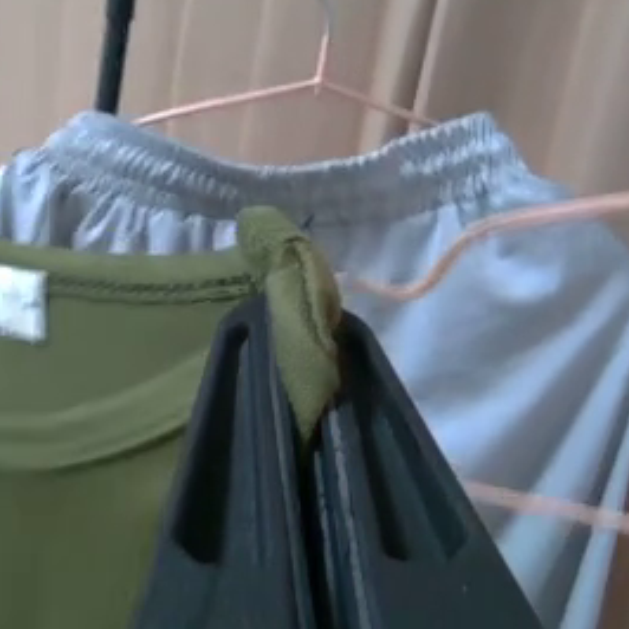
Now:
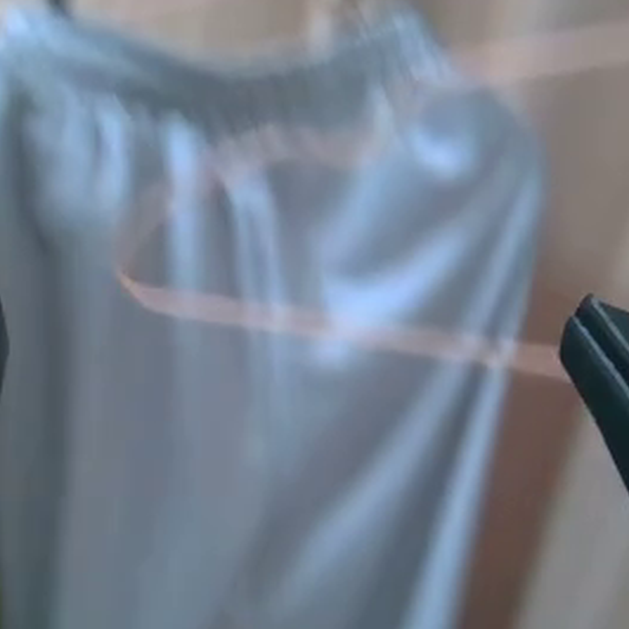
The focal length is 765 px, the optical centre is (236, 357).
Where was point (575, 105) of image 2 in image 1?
out of view
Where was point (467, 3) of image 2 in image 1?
[527, 115]
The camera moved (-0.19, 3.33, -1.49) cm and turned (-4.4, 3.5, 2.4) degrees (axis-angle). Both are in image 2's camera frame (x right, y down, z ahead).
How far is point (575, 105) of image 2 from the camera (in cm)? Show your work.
Same point in image 1: out of view, so can't triangulate
Estimated depth ≈ 47.7 cm
